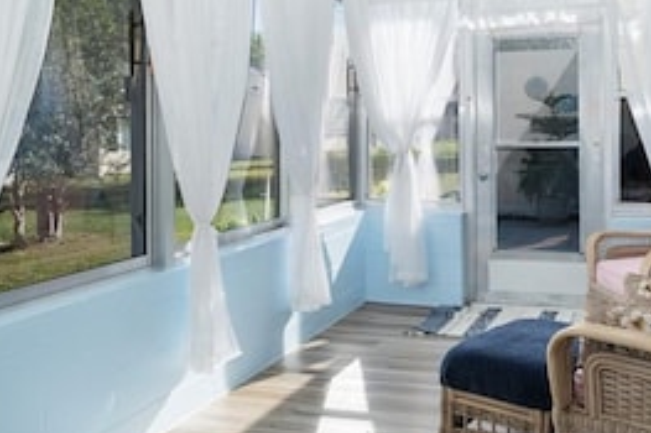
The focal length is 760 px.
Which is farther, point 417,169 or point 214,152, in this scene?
point 417,169

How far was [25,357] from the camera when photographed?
2.67 meters

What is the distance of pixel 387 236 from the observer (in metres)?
5.28

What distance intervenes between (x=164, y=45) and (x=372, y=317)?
2.61m

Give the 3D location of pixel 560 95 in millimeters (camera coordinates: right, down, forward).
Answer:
(1605, -824, 4969)

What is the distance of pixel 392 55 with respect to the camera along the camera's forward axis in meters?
5.18

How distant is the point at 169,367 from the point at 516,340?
1.46 meters

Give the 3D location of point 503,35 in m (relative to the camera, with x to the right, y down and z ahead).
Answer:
(1.24, -1.25, 5.06)

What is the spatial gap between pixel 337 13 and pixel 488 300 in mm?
2256

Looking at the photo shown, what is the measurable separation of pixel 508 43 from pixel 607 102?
790 millimetres

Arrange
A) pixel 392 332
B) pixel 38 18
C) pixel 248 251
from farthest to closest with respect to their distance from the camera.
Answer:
pixel 392 332, pixel 248 251, pixel 38 18

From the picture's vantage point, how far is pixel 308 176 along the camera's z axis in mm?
4360

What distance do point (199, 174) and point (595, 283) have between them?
2.14 m

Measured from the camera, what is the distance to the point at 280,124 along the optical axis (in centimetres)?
421

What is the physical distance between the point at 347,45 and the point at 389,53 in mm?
297

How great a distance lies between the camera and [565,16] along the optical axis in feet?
15.9

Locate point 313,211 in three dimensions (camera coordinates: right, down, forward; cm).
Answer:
(-6, -4, 438)

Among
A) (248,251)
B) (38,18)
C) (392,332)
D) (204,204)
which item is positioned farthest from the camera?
(392,332)

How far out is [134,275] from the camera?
10.7 ft

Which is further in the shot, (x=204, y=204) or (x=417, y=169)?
(x=417, y=169)

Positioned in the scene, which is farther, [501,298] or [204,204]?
[501,298]

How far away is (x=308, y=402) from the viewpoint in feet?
12.1

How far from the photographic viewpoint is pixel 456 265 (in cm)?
522
